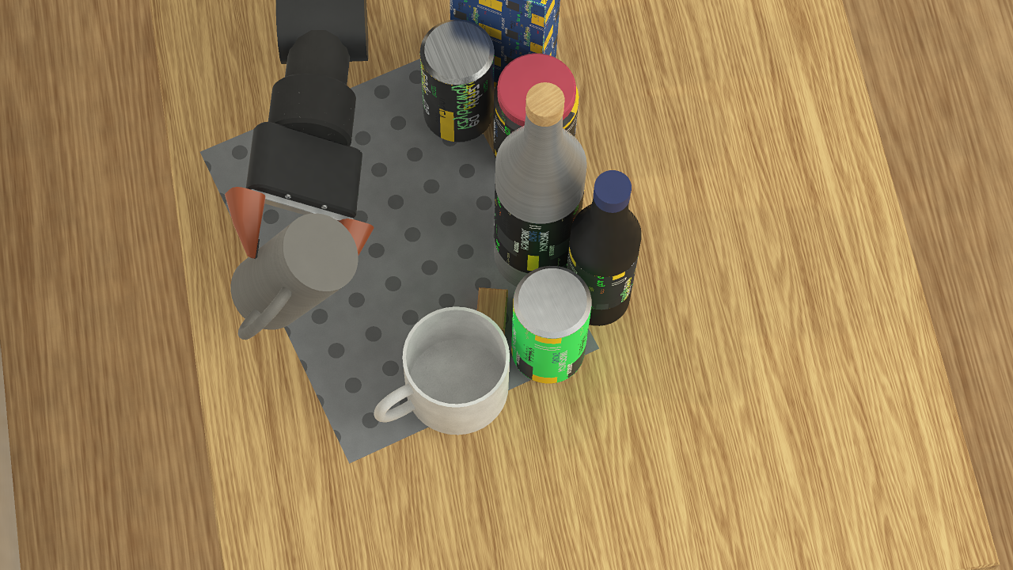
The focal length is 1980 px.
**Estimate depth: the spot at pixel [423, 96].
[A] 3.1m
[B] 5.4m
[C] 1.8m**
C

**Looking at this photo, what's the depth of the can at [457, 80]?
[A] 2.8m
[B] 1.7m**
B

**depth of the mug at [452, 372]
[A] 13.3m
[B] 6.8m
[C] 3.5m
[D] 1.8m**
D

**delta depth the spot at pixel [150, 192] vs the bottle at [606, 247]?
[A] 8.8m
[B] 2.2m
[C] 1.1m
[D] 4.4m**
C

